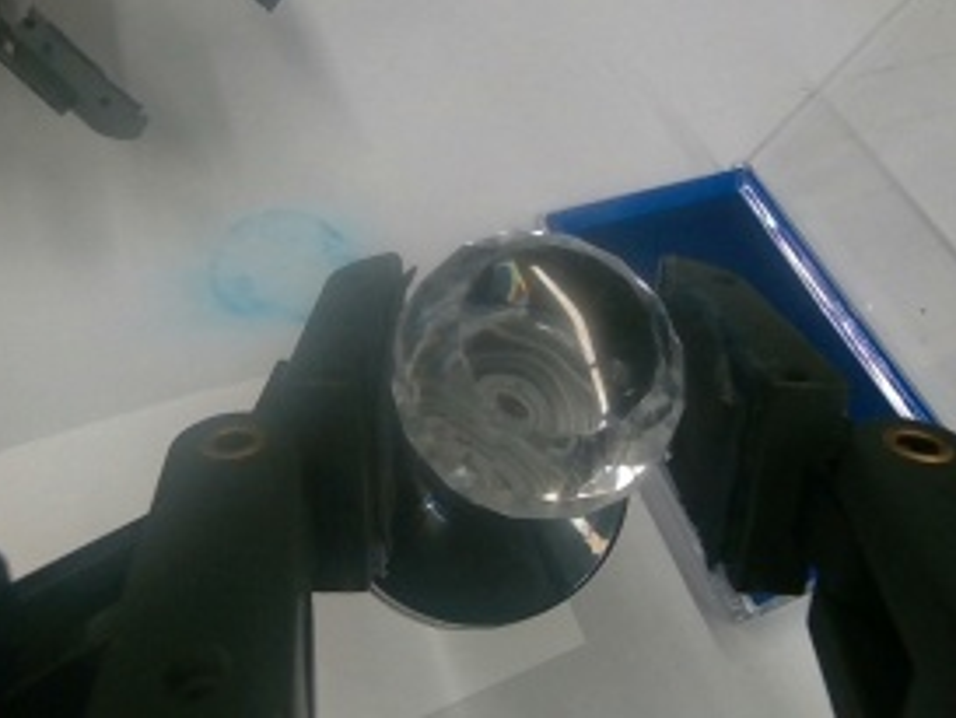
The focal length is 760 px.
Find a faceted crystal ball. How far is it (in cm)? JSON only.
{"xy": [537, 383], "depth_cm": 8.7}
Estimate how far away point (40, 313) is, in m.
0.23
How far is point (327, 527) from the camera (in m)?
0.08
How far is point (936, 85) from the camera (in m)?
0.24
